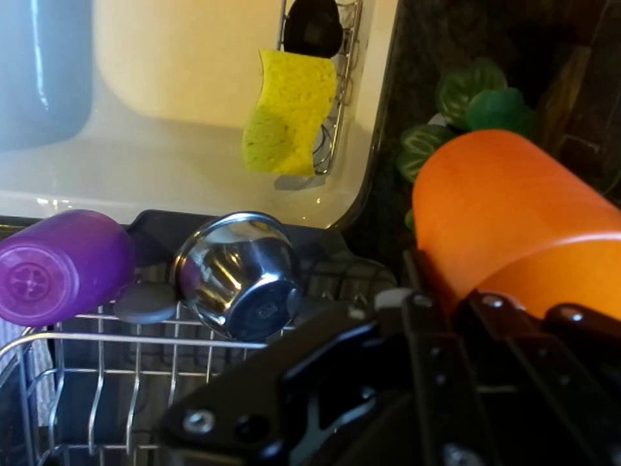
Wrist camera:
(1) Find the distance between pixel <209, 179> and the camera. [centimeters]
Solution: 52.3 centimeters
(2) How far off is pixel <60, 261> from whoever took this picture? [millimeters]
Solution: 293 millimeters
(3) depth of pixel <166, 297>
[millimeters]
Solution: 342 millimeters
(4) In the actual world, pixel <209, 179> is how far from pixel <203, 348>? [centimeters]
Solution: 18.4 centimeters
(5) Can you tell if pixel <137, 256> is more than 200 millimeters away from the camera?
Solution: yep
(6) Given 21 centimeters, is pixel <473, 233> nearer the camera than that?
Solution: yep
